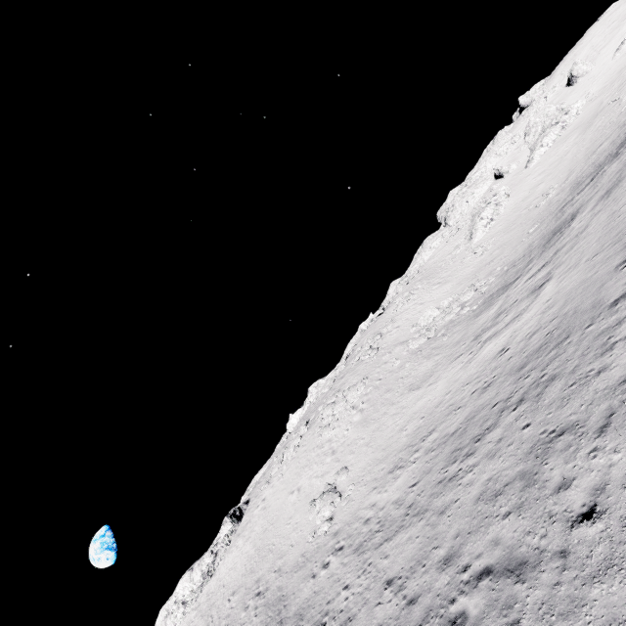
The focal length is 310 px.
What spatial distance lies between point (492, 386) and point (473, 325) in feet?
36.0

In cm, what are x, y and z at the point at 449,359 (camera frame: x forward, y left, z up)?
(2409, -1050, -358)

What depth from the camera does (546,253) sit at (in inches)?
916

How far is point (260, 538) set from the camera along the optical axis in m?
28.2

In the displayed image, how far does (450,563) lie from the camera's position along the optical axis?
30.8 ft

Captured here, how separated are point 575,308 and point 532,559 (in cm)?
1101

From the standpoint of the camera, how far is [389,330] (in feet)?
140

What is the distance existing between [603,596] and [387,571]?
8.47 meters

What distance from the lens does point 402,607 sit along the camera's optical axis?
32.4ft

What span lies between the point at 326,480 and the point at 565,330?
20.4m

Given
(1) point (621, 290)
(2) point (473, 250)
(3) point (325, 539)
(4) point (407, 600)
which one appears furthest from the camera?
(2) point (473, 250)

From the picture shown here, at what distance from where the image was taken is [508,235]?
124 feet

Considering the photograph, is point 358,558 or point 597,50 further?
point 597,50

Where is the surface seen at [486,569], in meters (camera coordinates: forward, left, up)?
(8.06, -4.47, -6.61)

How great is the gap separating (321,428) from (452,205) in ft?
181

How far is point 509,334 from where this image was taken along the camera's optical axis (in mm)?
18344

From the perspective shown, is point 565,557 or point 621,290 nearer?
point 565,557

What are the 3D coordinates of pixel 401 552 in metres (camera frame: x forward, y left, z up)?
(12.16, -3.44, -9.29)

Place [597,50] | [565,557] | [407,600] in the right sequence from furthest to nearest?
[597,50] > [407,600] > [565,557]

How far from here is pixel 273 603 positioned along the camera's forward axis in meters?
18.6

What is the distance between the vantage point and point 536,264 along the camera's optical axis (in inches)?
921

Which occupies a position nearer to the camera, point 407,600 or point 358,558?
point 407,600

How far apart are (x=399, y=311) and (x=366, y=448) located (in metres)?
25.8
